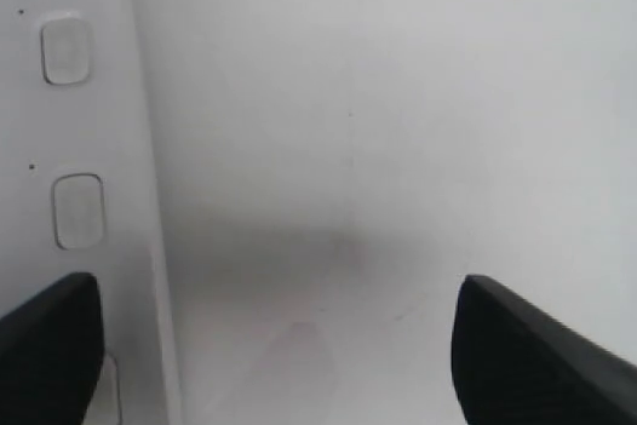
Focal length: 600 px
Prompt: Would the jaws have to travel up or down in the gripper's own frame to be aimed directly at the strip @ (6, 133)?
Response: Go up.

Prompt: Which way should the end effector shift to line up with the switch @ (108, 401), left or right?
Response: Should be left.

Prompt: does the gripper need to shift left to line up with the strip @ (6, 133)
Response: yes

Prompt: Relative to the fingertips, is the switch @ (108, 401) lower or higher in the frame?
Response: The switch @ (108, 401) is lower in the frame.

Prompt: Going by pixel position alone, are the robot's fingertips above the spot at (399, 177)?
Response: No.

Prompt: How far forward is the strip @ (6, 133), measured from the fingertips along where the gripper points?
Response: Estimated 4 centimetres.

